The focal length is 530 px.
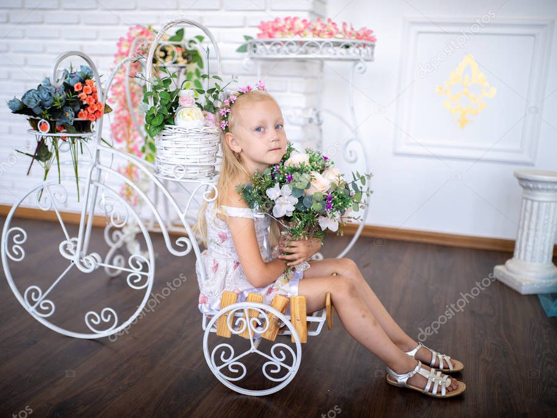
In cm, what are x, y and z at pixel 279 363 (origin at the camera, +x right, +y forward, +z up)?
(0, 165, -48)

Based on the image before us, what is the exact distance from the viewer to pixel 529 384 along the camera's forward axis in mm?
1817

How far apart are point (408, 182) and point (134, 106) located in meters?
1.73

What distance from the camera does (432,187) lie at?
10.9 ft

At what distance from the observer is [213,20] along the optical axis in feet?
9.96

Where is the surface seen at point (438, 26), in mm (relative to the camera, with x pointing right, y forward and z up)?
(937, 3124, 1069)

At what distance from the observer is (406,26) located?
10.4 ft

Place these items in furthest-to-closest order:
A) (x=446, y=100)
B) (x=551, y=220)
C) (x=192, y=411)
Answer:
(x=446, y=100)
(x=551, y=220)
(x=192, y=411)

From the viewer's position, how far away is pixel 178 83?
9.40 feet

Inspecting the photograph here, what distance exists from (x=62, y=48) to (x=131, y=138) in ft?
2.86

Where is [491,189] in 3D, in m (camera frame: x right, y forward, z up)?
(1.29, 3.24, 0.12)

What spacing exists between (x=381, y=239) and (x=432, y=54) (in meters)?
1.16

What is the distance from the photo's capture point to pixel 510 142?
3161 mm

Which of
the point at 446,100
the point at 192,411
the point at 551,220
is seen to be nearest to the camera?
the point at 192,411

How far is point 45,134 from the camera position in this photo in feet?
5.78

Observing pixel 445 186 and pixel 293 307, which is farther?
pixel 445 186

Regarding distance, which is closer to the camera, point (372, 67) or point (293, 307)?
point (293, 307)

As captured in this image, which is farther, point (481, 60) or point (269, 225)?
point (481, 60)

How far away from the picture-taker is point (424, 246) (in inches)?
129

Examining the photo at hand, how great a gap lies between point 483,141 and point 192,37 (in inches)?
71.8

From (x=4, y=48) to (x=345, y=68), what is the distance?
2.21m

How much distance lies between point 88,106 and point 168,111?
0.31 m

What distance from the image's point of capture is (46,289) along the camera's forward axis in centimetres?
246
